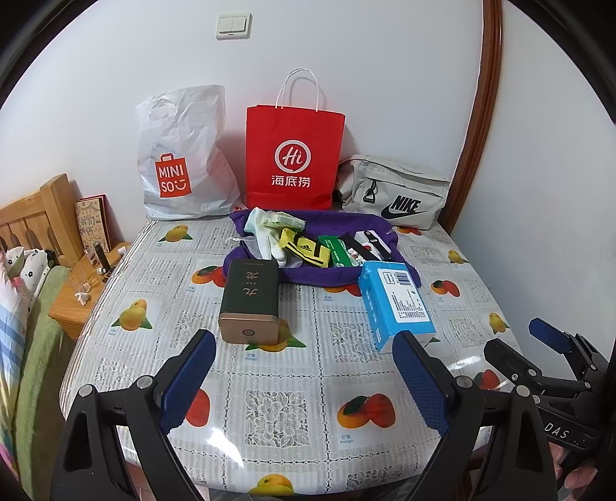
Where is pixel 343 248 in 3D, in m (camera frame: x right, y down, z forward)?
(0.084, -0.041, 0.505)

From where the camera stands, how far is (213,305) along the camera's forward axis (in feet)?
1.211

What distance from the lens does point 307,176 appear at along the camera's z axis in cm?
55.4

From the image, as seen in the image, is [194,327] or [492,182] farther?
[492,182]

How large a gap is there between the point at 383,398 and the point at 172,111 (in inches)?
24.78

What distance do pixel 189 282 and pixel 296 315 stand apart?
0.666ft

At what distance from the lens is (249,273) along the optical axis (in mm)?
349

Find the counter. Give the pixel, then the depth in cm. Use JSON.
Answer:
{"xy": [277, 404], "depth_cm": 26.5}

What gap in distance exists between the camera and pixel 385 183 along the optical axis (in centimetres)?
57.1

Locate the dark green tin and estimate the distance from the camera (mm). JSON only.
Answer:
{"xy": [250, 296], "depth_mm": 316}

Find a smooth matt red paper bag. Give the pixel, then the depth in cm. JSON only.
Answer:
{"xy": [294, 154], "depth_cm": 51.4}

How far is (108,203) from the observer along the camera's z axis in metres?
0.615

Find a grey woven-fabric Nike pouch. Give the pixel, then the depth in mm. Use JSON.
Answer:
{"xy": [396, 190], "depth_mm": 578}

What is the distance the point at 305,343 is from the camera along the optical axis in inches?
13.47

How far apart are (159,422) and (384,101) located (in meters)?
0.769

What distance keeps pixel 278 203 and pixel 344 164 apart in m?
0.212

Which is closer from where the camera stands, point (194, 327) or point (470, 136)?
point (194, 327)

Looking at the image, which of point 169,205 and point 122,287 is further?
point 169,205

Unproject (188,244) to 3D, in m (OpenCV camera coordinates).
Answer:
(-0.255, -0.052, 0.475)

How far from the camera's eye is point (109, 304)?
1.058ft

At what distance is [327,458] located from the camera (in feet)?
0.706

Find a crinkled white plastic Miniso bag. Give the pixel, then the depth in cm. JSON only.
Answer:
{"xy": [184, 162], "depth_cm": 41.6}
